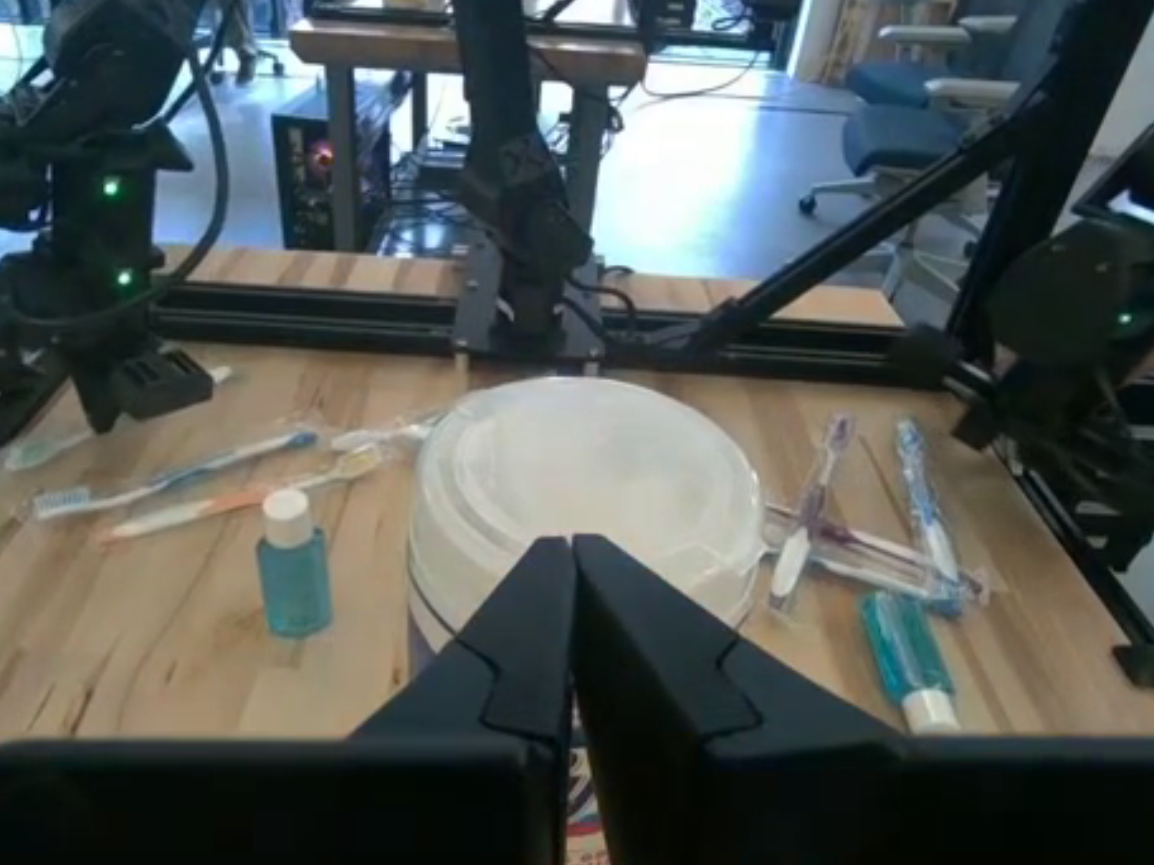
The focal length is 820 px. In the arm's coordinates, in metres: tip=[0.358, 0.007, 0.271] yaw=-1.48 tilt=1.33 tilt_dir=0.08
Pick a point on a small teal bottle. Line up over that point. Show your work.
Small teal bottle: pixel (289, 552)
Going straight down, the gripper lands: below the image
Gap right in the image ≈ -0.107 m
Gap up in the image ≈ 0.224 m
Image right, in the arm's axes = (cos(yaw), sin(yaw)) = (cos(-1.48), sin(-1.48)) = (0.091, -0.996)
Image up, in the arm's axes = (-sin(yaw), cos(yaw)) = (0.996, 0.091)
Move = gap right * image right + gap up * image up = -0.107 * (0.091, -0.996) + 0.224 * (0.996, 0.091) = (0.213, 0.127) m
New position = tip + move = (0.358, 0.007) + (0.213, 0.127) = (0.571, 0.134) m
Distance to move = sqrt(0.213^2 + 0.127^2) = 0.248 m
Lined up already (within 0.02 m)? 0.248 >= 0.02, so no
